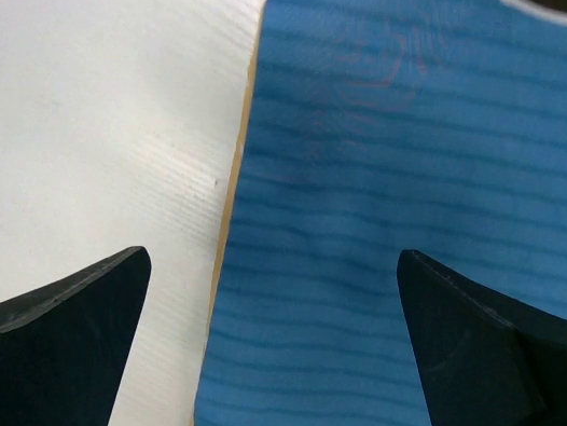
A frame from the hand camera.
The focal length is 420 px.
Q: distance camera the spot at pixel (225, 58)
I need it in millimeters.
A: 183 millimeters
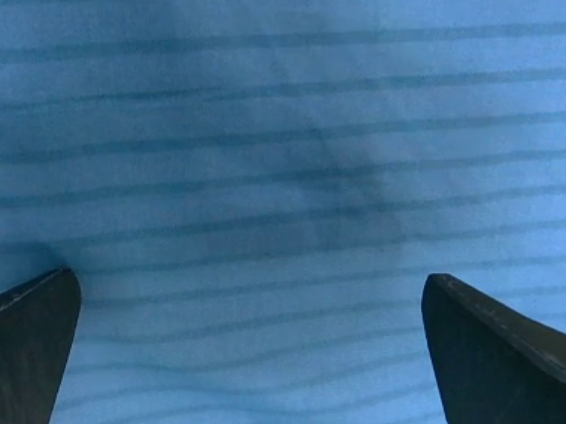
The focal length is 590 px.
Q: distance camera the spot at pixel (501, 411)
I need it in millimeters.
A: 100 millimeters
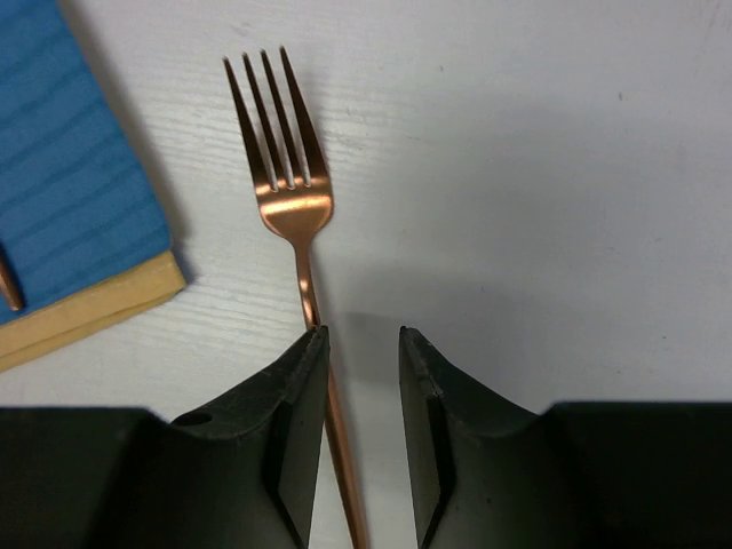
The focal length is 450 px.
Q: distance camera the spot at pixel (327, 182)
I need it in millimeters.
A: 156 millimeters
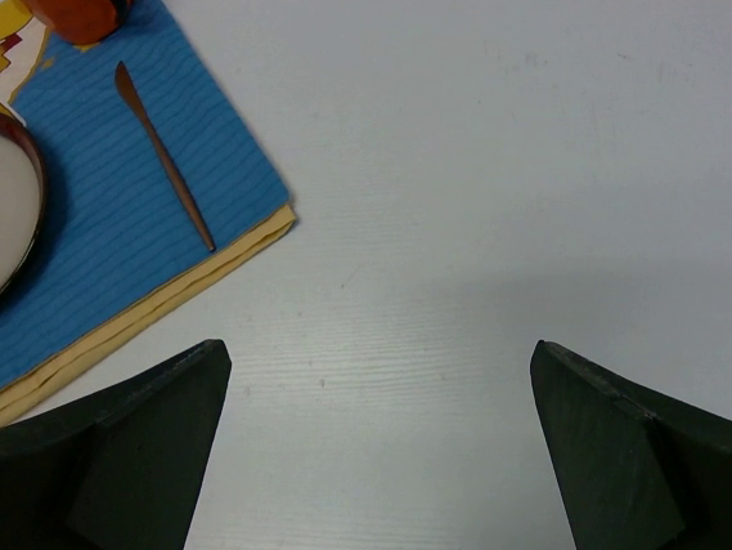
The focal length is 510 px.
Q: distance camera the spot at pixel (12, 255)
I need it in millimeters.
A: 402 millimeters
